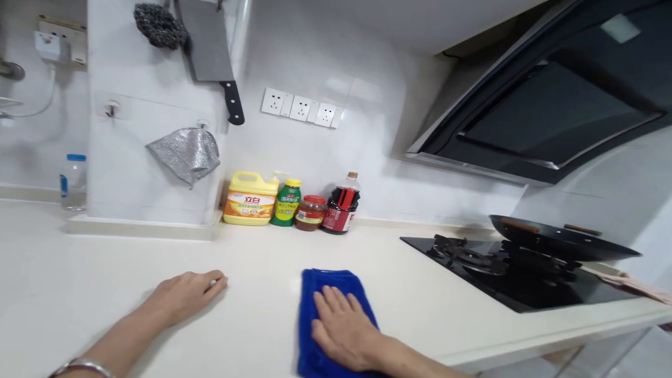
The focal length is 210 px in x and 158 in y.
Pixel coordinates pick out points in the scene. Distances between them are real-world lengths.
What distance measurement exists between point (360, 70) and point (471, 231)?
4.047 feet

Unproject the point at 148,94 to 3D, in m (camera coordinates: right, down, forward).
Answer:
(-0.373, -0.248, 0.377)

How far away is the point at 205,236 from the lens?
1.662 feet

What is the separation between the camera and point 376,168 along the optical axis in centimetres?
84.4

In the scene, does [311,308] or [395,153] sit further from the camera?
[395,153]

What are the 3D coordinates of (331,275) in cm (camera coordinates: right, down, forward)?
(-1.3, 25.1, 45.2)

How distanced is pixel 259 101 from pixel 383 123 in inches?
17.57

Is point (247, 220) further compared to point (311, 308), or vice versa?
point (247, 220)

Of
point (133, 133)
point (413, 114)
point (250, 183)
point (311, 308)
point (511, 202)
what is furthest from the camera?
point (511, 202)

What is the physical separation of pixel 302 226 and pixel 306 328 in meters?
0.45

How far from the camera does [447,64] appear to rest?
2.569 feet

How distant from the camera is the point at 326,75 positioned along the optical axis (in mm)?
654

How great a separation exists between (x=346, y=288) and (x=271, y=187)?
0.42m

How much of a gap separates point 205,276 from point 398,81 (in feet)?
3.02

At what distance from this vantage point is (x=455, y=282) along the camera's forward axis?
1.909ft

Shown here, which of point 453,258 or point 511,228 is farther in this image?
point 511,228

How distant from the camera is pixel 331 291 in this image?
0.40 meters

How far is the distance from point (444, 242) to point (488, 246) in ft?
2.46

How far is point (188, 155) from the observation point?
1.311ft

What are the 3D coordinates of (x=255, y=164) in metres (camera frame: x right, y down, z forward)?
(-0.271, -0.107, 0.670)

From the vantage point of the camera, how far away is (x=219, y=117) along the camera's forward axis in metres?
0.44

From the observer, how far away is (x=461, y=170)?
1.02 meters

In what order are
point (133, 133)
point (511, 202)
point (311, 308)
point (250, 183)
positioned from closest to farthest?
point (311, 308), point (133, 133), point (250, 183), point (511, 202)
